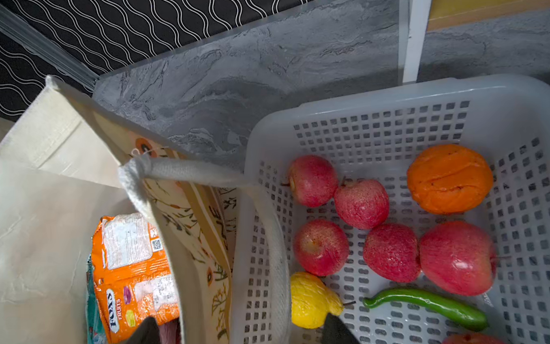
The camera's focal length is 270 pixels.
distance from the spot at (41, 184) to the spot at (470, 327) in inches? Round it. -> 17
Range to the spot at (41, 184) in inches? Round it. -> 10
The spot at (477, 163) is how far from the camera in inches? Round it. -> 11
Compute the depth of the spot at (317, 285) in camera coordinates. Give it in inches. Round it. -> 12
